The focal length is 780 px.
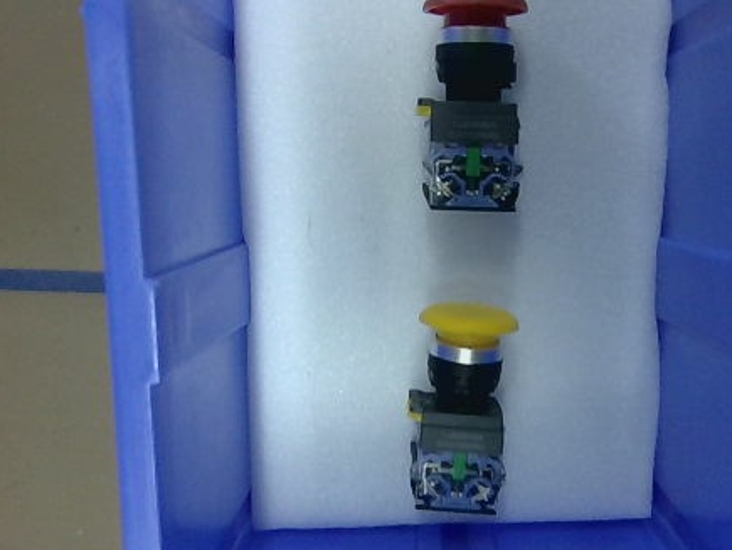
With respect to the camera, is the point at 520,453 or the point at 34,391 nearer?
the point at 520,453

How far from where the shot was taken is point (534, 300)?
12.52 inches

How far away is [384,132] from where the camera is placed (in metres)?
0.314

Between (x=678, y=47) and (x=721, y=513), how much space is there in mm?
172

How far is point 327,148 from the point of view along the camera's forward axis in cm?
31.7

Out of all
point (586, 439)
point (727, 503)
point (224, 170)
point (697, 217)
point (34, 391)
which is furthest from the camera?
point (34, 391)

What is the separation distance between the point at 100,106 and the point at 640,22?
0.205m

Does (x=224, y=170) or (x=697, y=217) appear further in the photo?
(x=224, y=170)

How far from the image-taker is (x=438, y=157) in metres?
0.285

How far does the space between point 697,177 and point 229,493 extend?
0.210 metres

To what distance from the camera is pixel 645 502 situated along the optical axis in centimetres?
32.3

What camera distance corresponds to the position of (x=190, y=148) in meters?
0.262

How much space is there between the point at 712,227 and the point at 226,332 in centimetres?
17.8

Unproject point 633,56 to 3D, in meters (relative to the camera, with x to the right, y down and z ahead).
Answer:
(0.105, -0.086, 0.304)

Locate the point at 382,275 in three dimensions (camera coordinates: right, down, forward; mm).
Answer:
(7, 0, 321)

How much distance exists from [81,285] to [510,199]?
0.198 meters

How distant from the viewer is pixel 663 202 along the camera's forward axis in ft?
1.012

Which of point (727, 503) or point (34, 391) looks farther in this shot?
point (34, 391)

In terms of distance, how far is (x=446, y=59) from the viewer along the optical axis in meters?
0.283

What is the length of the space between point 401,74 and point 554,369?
135 mm

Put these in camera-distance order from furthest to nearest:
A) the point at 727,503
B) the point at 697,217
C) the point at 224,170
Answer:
the point at 224,170
the point at 697,217
the point at 727,503

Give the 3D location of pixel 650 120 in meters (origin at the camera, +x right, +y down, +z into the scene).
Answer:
(0.113, -0.062, 0.306)

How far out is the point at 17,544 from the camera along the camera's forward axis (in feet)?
1.237
